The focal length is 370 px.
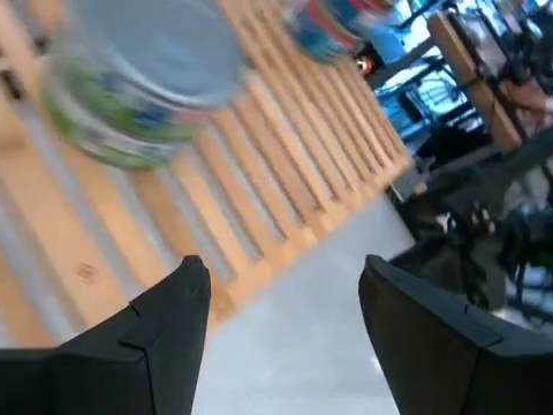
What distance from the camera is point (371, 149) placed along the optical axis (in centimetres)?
39.6

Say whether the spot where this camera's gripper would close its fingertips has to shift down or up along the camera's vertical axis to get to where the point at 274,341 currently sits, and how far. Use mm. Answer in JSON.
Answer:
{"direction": "down", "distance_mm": 131}

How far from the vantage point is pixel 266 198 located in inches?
10.09

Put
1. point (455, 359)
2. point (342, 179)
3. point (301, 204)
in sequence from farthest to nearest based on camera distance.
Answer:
1. point (342, 179)
2. point (301, 204)
3. point (455, 359)

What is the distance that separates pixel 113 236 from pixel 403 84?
2.932 m

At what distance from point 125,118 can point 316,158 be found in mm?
185

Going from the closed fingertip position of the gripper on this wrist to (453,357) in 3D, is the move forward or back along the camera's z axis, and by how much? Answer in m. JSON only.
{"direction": "back", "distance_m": 0.044}

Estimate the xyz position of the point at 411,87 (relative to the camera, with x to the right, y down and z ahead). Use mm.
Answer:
(992, -888, 2832)

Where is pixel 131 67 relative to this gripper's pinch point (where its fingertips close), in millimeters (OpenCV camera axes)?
(-60, -77, 36)

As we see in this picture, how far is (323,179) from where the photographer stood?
314 millimetres

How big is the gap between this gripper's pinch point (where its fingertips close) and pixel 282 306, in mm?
351

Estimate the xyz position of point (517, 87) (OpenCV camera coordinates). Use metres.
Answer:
(1.077, -0.539, 1.746)

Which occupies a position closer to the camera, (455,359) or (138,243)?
(455,359)

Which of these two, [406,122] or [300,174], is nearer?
[300,174]

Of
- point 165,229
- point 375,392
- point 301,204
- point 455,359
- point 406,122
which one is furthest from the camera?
point 406,122

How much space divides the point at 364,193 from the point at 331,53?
0.471ft

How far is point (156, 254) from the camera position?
18.5 centimetres

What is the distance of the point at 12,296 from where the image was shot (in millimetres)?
268

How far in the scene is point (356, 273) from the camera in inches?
22.23

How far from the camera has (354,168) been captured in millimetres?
353

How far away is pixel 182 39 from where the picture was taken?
0.539 feet

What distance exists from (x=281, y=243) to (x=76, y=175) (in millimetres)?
130

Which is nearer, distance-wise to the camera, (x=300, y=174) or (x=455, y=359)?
(x=455, y=359)

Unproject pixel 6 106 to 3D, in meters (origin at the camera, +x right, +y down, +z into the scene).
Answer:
(-0.125, -0.047, 0.163)

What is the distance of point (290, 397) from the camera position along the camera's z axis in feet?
1.329

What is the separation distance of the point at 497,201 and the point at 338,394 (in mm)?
302

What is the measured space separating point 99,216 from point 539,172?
0.667 m
